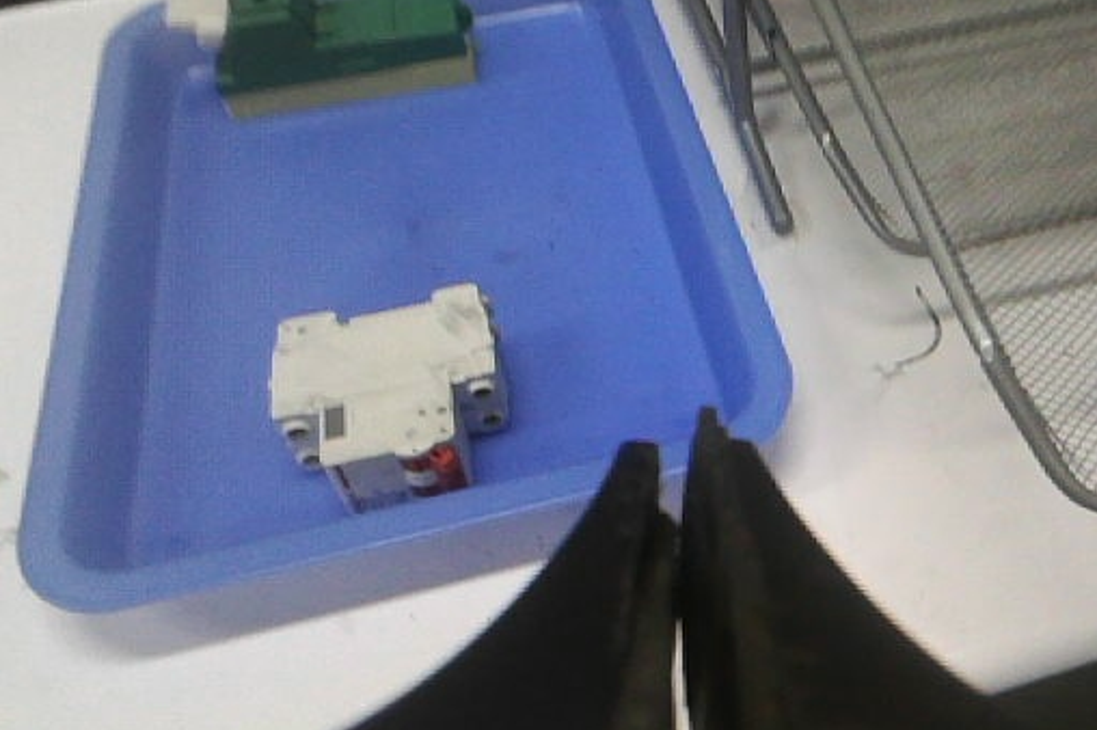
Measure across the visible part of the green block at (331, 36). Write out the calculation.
Real size ≈ 11.7 cm
Edges: (219, 53), (471, 15)
Size in pixels = √((471 - 219)² + (53 - 15)²) = 255 px
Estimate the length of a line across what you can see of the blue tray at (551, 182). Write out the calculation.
Real size ≈ 25.6 cm
Edges: (58, 325), (715, 179)
Size in pixels = √((715 - 58)² + (325 - 179)²) = 673 px
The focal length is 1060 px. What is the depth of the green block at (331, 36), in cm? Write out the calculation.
Depth = focal length × real size / size in pixels = 1060 × 11.7 / 255 = 48.6 cm
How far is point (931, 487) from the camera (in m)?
0.376
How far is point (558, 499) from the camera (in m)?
0.341
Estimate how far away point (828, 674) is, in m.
0.072
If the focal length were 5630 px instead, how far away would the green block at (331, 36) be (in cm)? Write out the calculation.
Depth = focal length × real size / size in pixels = 5630 × 11.7 / 255 = 258.3 cm
